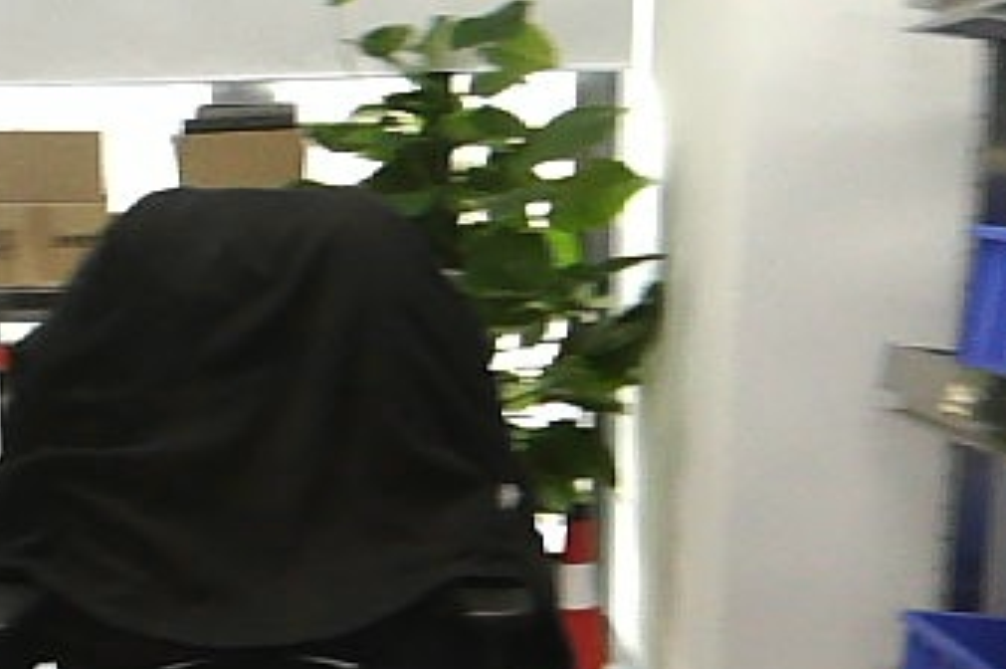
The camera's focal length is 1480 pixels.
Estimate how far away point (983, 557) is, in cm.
216.1
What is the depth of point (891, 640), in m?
2.278
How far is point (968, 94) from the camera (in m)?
2.085
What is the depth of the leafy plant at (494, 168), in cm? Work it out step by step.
True size ≈ 75.0 cm
Endpoints: (406, 26), (629, 383)
Size in pixels = √((629 − 406)² + (383 − 26)²) = 421 px
Depth = focal length × true size ÷ size in pixels = 1480 × 75.0 ÷ 421 = 263.7 cm
